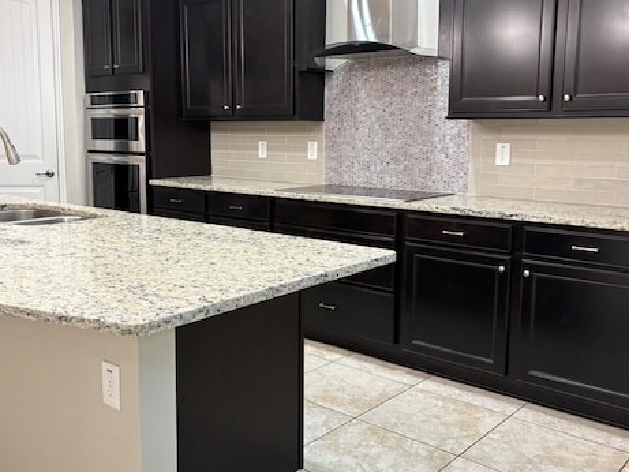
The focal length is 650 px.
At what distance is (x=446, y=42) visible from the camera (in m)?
3.29

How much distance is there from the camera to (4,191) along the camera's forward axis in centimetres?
474

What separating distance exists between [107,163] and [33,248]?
2776 mm

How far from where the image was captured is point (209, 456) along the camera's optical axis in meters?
1.79

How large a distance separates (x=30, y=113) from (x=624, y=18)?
3.94 m

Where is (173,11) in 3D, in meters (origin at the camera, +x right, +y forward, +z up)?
(-0.97, 4.37, 1.55)

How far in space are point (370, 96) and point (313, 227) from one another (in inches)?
36.0

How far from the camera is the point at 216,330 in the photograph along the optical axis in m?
1.75

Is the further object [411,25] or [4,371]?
[411,25]

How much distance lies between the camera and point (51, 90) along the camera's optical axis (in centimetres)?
473

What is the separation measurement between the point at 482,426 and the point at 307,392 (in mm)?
794

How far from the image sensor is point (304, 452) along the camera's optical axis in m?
2.53

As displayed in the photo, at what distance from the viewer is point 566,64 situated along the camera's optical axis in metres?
2.91

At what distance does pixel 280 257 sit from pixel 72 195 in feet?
11.4

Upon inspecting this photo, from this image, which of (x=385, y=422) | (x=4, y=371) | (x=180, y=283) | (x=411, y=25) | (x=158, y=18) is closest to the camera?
(x=180, y=283)

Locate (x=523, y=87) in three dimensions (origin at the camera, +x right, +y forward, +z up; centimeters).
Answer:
(96, 304, 69)

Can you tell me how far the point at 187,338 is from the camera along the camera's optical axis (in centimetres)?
166

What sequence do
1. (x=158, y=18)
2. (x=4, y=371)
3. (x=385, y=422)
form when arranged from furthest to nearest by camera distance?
(x=158, y=18), (x=385, y=422), (x=4, y=371)

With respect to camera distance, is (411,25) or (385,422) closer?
(385,422)

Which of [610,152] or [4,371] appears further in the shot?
[610,152]

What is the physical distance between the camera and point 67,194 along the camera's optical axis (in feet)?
15.9

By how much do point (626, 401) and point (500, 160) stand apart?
132 cm

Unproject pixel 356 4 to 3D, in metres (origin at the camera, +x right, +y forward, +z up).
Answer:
(0.23, 3.51, 1.26)
